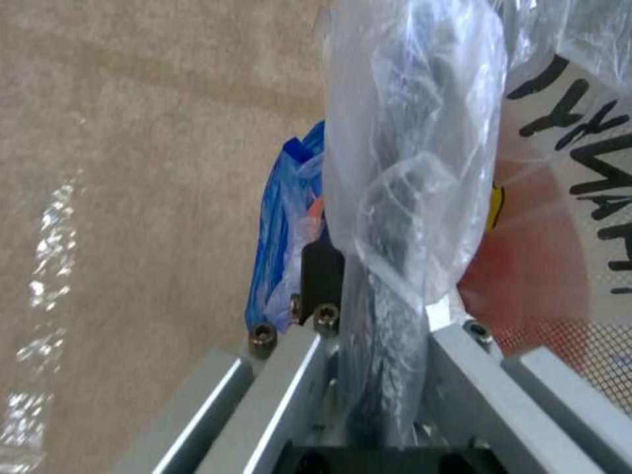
in the picture how much farther away the spot at (277, 108) is than the spot at (138, 224)
Report lengths in centimetres. No need to be exact. Spell it out. fifteen centimetres
Tell me the distance from the viewpoint to the spot at (596, 226). Report lengths in centimetres. No need to be exact. Spell it out. twenty centimetres
Taking depth into account, what's the distance between the spot at (138, 224) and the spot at (517, 318)? Report lengths in centimetres. No need to be exact. Spell it out. forty-seven centimetres
Compared to the spot at (517, 318), how much farther from the lens is the spot at (134, 219)? Report lengths in centimetres. No need to be exact. Spell it out. twenty-one centimetres
Check whether the distance from the camera to the spot at (599, 172) exceeds 10 centimetres. Yes or no? yes
Tell me how far into the scene the spot at (297, 41) sits, measured from the camera. Report lengths in centimetres. No need to be exact. Spell it out. sixty-nine centimetres
Report the point-to-point distance between the spot at (277, 108) and the spot at (596, 226). Report lengths in centimetres. No need to be exact. Spell it out. fifty-one centimetres
I want to know how far the spot at (599, 172) is from the spot at (297, 41). Report lengths in centimetres. No need to be exact. Spell it out. sixty-two centimetres
